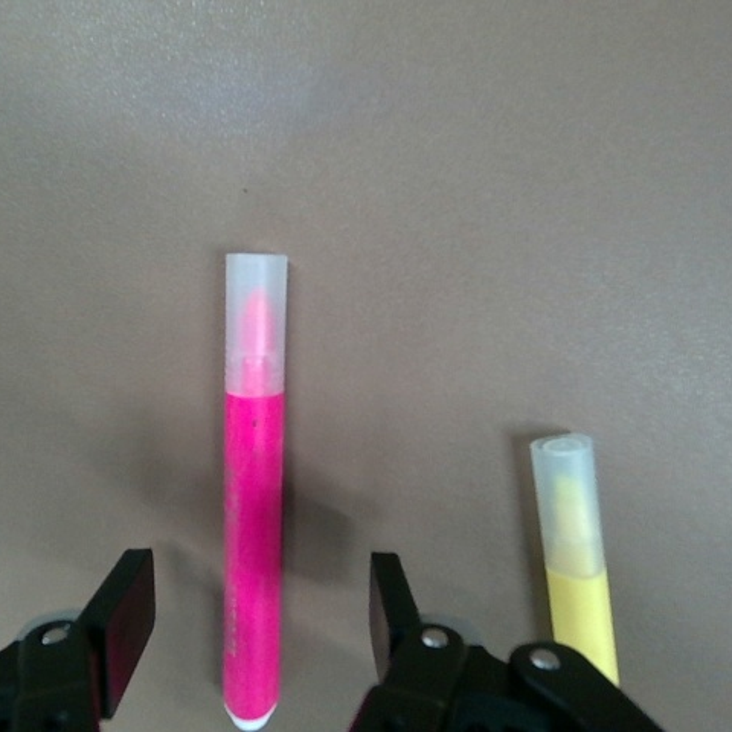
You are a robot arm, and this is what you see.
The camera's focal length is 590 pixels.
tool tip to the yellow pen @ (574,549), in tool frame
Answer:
Right: 8.1 cm; up: 1.4 cm; back: 1.0 cm
